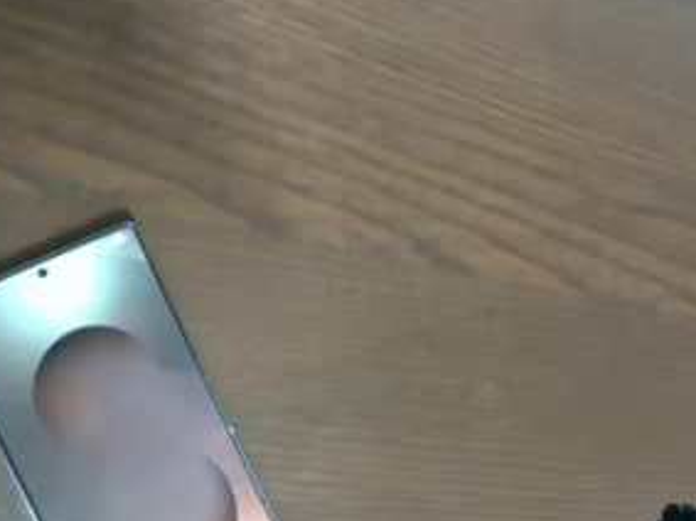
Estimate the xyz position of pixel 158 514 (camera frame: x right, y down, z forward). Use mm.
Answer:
(-70, 94, 289)

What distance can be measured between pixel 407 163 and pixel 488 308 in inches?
3.17

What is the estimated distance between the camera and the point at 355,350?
35.0 cm

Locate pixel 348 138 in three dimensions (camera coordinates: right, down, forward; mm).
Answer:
(-1, -55, 365)

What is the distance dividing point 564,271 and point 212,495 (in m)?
0.219

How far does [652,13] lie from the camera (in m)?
0.489

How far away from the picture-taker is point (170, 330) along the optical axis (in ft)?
0.978

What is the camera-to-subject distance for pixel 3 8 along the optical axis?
0.965 ft

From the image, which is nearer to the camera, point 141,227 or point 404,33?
point 141,227

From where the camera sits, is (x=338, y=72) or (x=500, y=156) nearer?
(x=338, y=72)

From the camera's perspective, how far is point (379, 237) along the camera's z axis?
1.201ft

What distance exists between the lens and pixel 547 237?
1.374 ft

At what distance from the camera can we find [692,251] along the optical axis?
1.558 feet

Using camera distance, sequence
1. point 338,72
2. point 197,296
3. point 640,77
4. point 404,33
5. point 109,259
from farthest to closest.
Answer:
point 640,77
point 404,33
point 338,72
point 197,296
point 109,259

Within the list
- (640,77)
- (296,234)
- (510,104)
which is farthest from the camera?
(640,77)

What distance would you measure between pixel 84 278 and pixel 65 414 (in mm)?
49

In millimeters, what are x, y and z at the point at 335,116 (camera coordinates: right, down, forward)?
(-6, -65, 363)

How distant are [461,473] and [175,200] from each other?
7.05 inches

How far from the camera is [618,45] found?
0.469 meters

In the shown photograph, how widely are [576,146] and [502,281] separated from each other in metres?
0.095

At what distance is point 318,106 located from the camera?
35.9 cm

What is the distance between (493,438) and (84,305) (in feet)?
0.664
